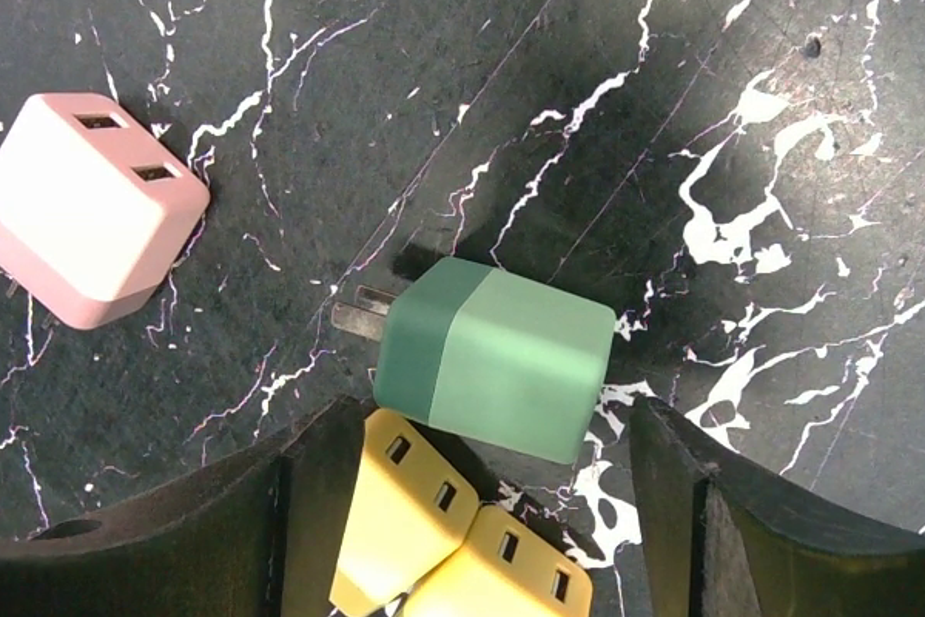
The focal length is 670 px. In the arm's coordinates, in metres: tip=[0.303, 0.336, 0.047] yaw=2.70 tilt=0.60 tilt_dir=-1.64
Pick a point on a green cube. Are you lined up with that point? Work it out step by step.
Green cube: pixel (495, 343)
Spot straight below the gripper: (491, 409)
Gap right in the image ~ 0.003 m
Gap up in the image ~ 0.018 m
Image right, in the arm's axes = (cos(yaw), sin(yaw)) = (cos(2.70), sin(2.70)) = (-0.904, 0.427)
Image up, in the arm's axes = (-sin(yaw), cos(yaw)) = (-0.427, -0.904)
Move = gap right * image right + gap up * image up = 0.003 * (-0.904, 0.427) + 0.018 * (-0.427, -0.904) = (-0.010, -0.015) m
Goal = tip + move = (0.303, 0.336) + (-0.010, -0.015) = (0.293, 0.321) m
Distance to move = sqrt((-0.010)**2 + (-0.015)**2) = 0.018 m
Lined up (within 0.02 m)? 0.018 < 0.02, so yes
